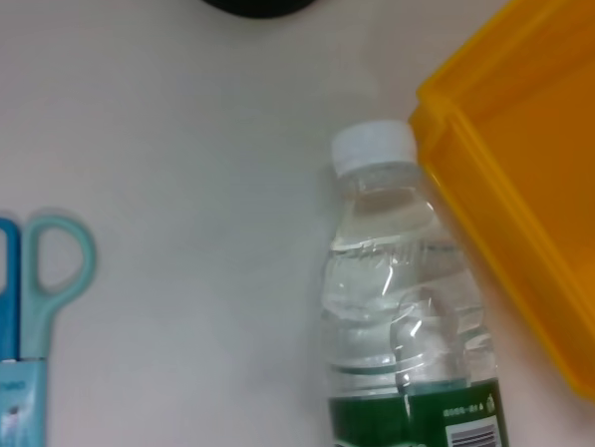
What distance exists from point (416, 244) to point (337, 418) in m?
0.066

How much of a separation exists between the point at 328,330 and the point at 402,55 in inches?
5.25

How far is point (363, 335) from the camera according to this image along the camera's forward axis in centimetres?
20.4

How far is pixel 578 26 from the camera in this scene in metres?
0.210

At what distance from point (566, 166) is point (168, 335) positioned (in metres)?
0.186

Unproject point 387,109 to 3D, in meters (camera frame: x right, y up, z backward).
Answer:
(0.040, 0.051, -0.267)

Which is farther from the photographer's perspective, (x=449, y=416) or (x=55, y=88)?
(x=55, y=88)

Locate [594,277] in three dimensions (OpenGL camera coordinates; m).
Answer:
(0.127, -0.023, -0.258)

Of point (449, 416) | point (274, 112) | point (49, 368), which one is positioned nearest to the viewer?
point (449, 416)

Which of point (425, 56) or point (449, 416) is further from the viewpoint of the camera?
point (425, 56)

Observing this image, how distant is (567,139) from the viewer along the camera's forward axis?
10.65 inches

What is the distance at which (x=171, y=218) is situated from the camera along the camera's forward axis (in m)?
0.247

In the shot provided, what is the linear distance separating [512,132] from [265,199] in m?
0.115

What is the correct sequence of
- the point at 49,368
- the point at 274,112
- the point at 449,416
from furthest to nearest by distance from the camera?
the point at 274,112
the point at 49,368
the point at 449,416

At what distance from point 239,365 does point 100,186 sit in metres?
0.091

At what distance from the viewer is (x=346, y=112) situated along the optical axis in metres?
0.265

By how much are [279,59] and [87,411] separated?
0.163 metres

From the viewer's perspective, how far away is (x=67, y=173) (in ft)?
0.809

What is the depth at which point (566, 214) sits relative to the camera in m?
0.263

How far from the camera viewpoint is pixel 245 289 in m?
0.244

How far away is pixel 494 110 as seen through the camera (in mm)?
258

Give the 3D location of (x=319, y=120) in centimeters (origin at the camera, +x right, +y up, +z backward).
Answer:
(1.0, 4.5, -26.3)

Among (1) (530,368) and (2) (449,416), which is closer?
(2) (449,416)
